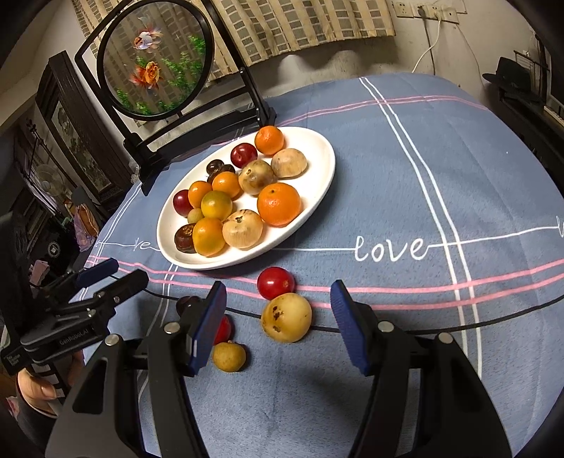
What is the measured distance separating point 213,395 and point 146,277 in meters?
0.118

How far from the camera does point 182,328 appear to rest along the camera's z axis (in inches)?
2.92

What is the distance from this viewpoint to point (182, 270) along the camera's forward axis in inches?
9.65

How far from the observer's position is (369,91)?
1.095ft

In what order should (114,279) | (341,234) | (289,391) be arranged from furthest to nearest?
(114,279)
(341,234)
(289,391)

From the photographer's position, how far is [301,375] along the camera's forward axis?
133 millimetres

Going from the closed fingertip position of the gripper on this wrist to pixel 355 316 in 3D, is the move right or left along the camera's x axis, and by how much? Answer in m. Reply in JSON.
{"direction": "right", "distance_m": 0.032}

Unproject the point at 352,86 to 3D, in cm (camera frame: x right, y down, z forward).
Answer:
(15.8, -31.1, 37.5)

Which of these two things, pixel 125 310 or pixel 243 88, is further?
pixel 243 88

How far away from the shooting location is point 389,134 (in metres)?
0.243

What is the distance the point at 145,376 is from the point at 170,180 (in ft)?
1.271

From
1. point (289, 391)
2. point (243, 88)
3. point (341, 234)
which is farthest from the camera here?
point (243, 88)

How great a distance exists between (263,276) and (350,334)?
0.328 ft

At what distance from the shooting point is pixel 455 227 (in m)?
0.145

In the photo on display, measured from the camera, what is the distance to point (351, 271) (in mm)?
169

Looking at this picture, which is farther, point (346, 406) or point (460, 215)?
point (460, 215)

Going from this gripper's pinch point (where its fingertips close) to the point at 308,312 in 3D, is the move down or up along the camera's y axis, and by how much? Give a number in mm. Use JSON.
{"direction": "down", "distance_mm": 21}

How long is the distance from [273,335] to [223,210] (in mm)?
154

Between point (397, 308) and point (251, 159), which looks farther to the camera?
point (251, 159)

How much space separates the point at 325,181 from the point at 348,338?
153 millimetres

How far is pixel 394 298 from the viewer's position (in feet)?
0.462

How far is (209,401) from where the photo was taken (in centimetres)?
13.7

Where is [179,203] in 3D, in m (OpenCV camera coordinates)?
(-0.140, -0.037, 0.280)

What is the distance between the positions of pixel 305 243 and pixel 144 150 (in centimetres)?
51.0

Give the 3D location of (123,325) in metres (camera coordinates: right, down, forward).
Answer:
(-0.220, 0.134, 0.225)

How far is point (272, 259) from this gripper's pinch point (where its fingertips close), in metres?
0.081

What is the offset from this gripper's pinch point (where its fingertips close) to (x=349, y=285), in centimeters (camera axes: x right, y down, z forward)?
(5.5, 0.8, 3.3)
